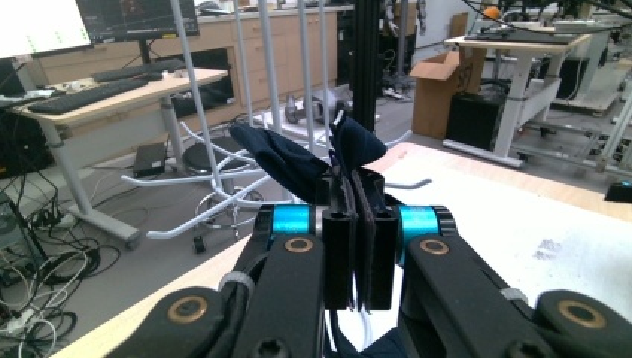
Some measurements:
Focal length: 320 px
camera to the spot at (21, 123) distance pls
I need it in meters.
1.966
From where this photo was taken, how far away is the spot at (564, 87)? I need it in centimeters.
277.5
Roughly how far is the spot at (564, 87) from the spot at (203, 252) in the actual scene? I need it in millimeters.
3185
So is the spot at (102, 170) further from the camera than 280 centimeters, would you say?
Nope
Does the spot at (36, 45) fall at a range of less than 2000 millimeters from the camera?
Yep
